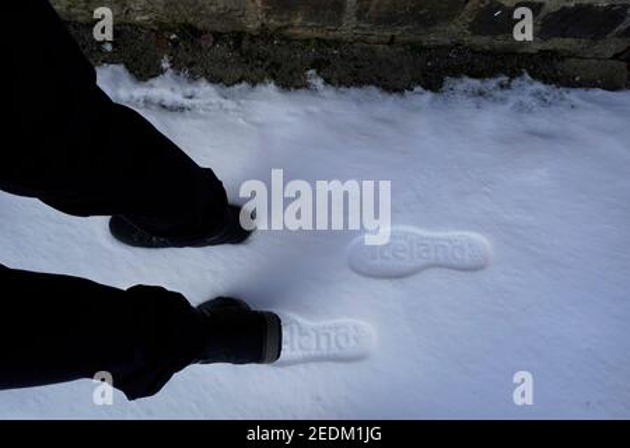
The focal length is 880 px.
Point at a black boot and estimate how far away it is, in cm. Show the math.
Position in the image: (156, 241)
Edge pixels: (112, 234), (249, 231)
Size in the image = √((249 − 112)² + (234 − 231)²) = 137 px
Physical size ≈ 28.4 cm
Depth = focal length × physical size / size in the image = 880 × 28.4 / 137 = 182.4 cm
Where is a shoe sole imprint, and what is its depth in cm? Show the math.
Position in the image: (419, 252)
Edge pixels: (347, 258), (489, 248)
Size in the image = √((489 − 347)² + (258 − 248)²) = 142 px
Physical size ≈ 30.1 cm
Depth = focal length × physical size / size in the image = 880 × 30.1 / 142 = 186.5 cm
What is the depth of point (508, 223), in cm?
187.6
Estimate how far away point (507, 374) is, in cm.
180.9
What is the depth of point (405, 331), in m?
1.818
